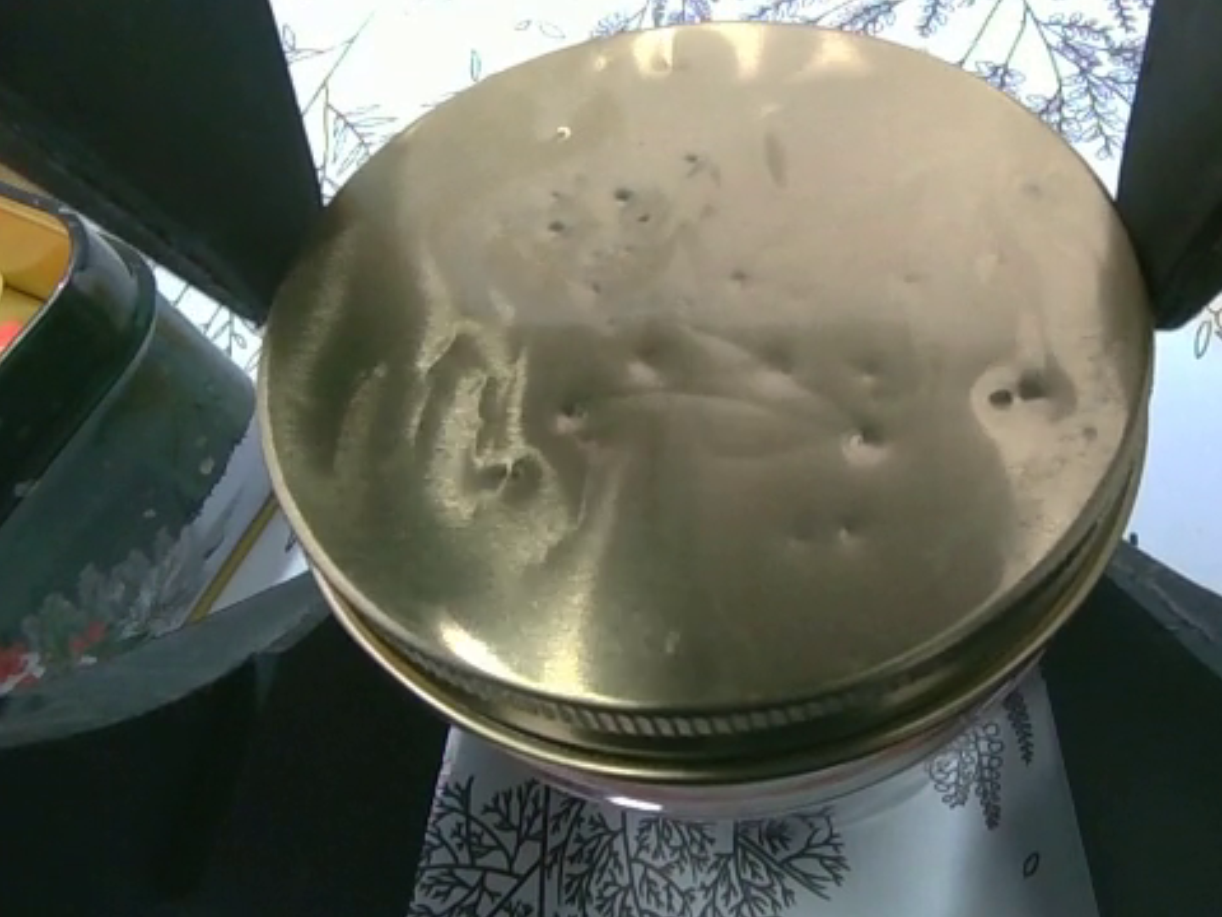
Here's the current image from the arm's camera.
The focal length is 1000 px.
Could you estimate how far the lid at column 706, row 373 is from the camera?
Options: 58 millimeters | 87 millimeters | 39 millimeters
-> 87 millimeters
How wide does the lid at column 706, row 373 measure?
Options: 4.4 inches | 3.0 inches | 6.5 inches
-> 3.0 inches
